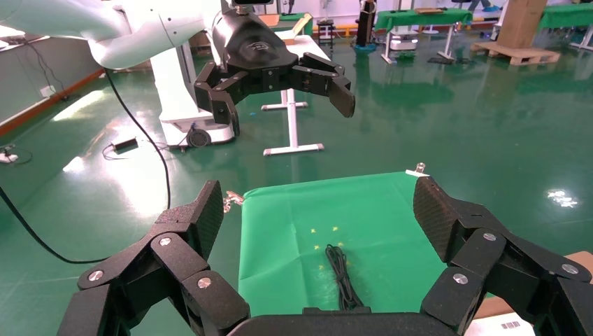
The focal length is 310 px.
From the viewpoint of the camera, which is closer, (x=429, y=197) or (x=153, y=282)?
(x=153, y=282)

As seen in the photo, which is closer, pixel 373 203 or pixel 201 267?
pixel 201 267

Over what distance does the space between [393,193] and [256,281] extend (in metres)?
0.51

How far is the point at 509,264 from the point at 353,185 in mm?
916

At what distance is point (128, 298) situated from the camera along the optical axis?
0.297ft

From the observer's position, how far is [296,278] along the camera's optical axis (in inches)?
27.47

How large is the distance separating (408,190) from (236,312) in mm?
972

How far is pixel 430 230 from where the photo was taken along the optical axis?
0.13m

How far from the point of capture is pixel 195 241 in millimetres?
113

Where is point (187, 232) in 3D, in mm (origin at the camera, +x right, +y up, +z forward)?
(-39, -21, 106)

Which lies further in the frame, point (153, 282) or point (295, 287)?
point (295, 287)

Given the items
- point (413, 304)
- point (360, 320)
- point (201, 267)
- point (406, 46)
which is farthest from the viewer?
point (406, 46)

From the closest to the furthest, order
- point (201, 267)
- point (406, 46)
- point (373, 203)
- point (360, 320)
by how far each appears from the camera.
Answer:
point (360, 320) → point (201, 267) → point (373, 203) → point (406, 46)

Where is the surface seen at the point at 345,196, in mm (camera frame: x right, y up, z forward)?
(147, -77, 950)

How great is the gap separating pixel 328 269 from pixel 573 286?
2.196 ft

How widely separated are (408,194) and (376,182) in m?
0.11

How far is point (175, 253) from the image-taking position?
94mm

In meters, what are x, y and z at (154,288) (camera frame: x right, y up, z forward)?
(-0.046, -0.037, 0.097)

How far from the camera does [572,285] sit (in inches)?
3.18

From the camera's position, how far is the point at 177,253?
94 millimetres

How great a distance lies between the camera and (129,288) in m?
0.09

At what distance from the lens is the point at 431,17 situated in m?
2.97

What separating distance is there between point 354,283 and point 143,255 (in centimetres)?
65.5
